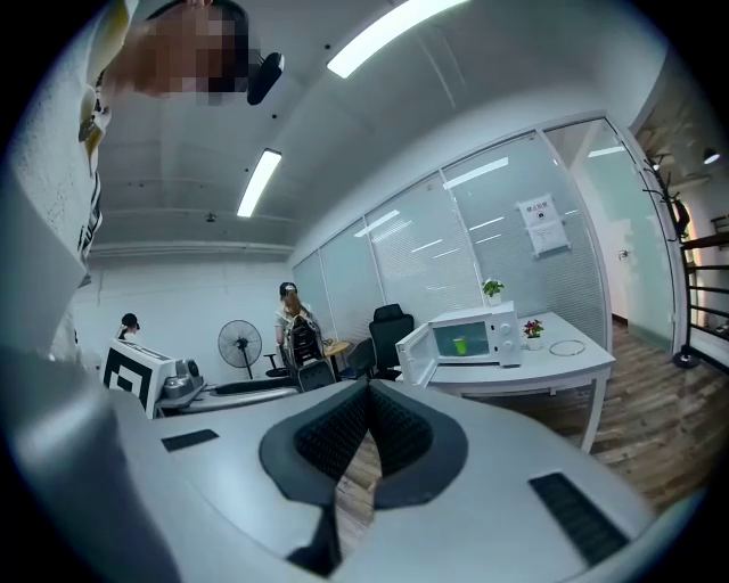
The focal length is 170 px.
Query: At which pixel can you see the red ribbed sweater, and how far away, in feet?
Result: I don't see any red ribbed sweater in this image.
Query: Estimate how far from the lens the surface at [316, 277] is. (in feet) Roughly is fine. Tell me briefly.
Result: I'd estimate 10 feet.
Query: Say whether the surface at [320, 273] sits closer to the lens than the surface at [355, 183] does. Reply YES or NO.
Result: NO.
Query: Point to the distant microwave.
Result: [498, 319]
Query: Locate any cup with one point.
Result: [459, 342]
